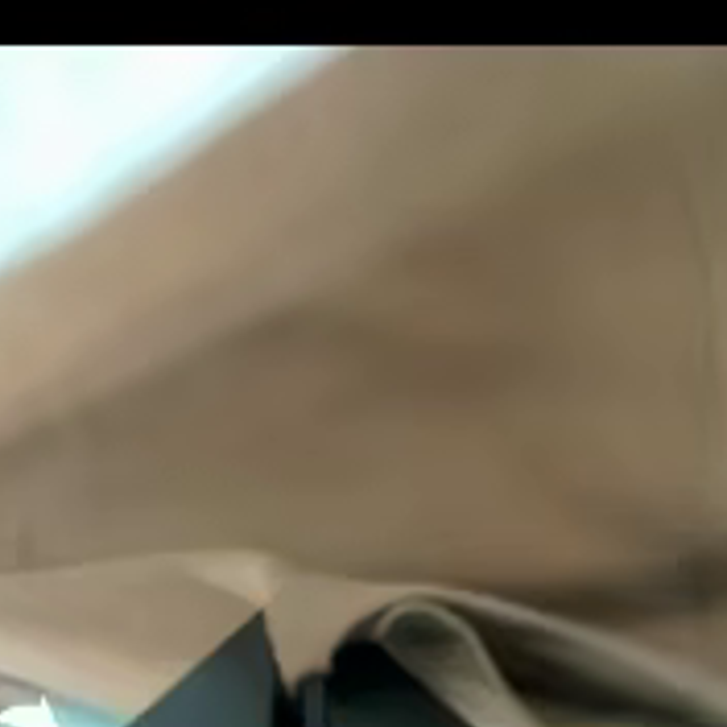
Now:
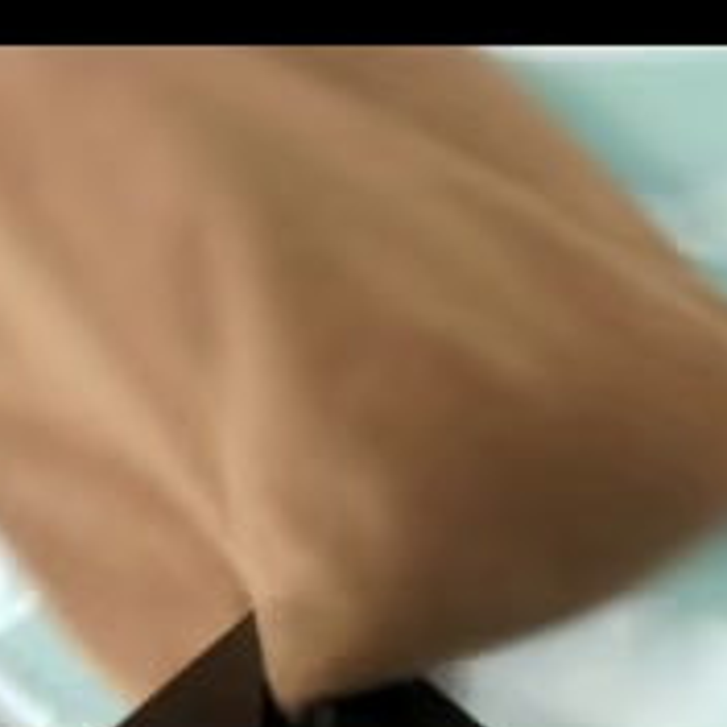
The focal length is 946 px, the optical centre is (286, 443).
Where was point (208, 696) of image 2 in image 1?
on the gripper
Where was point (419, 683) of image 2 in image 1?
on the gripper
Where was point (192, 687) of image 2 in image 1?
on the gripper
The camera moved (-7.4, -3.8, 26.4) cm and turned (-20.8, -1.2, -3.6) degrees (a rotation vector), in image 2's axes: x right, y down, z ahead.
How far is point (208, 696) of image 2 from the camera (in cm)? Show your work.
Same point in image 1: it moves with the camera, so can't triangulate
Estimated depth ≈ 14.4 cm
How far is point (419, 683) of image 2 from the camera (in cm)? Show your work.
Same point in image 1: it moves with the camera, so can't triangulate
Estimated depth ≈ 15.2 cm
